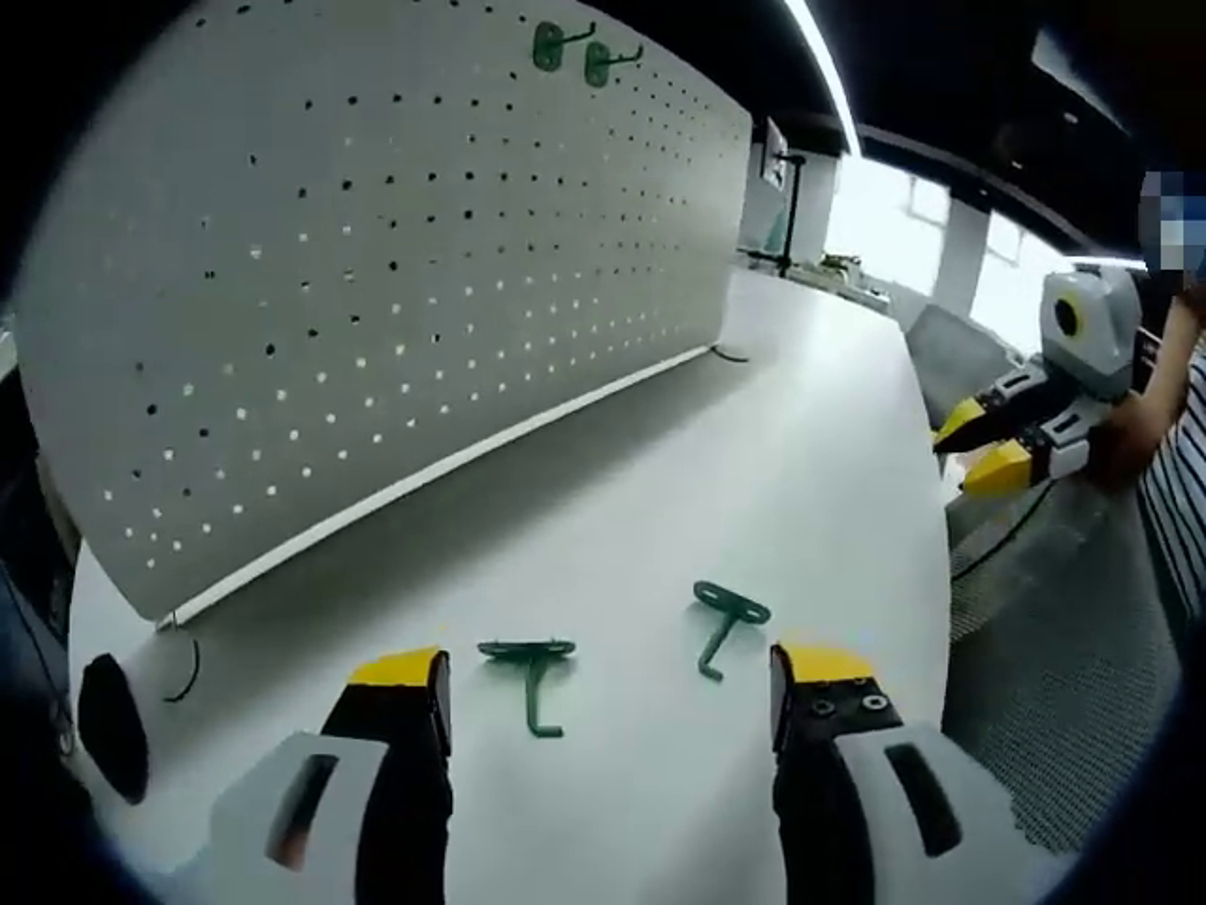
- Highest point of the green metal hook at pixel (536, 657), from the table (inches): 0.7
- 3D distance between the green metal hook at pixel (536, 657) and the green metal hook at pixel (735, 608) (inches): 4.1
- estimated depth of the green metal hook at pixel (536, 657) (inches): 6.6
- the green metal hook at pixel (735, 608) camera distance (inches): 7.6
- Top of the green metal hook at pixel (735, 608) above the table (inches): 0.6
